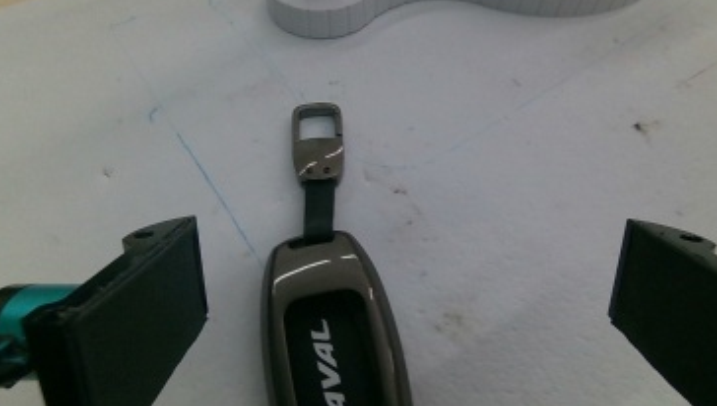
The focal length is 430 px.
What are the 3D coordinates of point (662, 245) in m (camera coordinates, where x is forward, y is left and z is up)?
(0.080, -0.058, -0.008)

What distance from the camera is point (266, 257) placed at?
0.506ft

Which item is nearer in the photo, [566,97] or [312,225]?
[312,225]

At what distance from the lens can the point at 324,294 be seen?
13.1cm

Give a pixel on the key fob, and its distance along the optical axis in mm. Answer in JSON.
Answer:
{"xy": [335, 369], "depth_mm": 120}

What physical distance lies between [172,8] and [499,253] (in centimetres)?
21.1

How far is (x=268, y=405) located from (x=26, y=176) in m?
0.14

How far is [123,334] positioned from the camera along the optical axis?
65 mm

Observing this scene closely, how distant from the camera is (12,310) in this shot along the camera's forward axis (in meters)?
0.07

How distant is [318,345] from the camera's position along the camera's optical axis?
12.3 cm

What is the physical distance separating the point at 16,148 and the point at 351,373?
0.560 ft

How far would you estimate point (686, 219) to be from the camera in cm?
16.5

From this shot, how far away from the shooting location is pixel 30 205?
0.17 metres

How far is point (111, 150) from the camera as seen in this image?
0.18m

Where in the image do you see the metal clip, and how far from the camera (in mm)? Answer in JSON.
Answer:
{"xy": [316, 140], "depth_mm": 174}

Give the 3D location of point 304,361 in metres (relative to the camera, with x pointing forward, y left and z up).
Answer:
(0.121, 0.015, -0.045)

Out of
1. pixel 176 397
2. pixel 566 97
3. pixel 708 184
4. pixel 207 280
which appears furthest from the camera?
pixel 566 97

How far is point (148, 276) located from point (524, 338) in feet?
0.39

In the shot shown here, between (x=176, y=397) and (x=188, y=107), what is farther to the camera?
(x=188, y=107)
